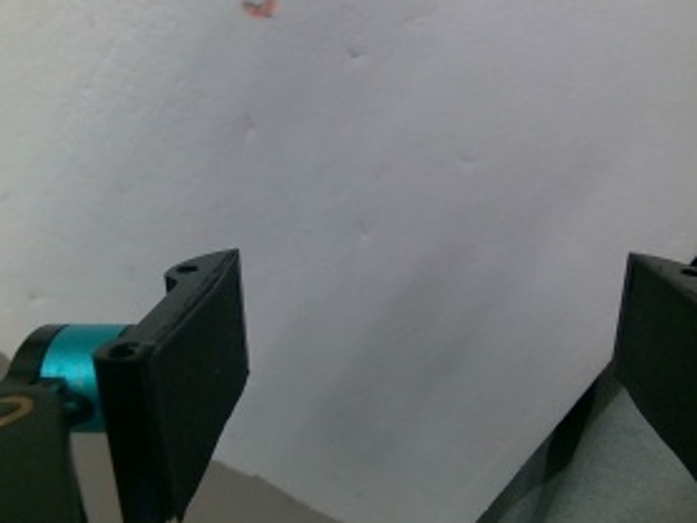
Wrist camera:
> the surface at (351,438) vs the surface at (554,71), which is further away
the surface at (351,438)
> Give me the depth of the surface at (142,49).
0.15 meters
> Camera distance of the surface at (235,230)?
0.16 meters
> please estimate depth for the surface at (137,1)
0.15 meters
> Camera-to-surface at (257,214) range?
0.16 meters
> For this image, determine the depth of the surface at (323,139).
0.16 meters
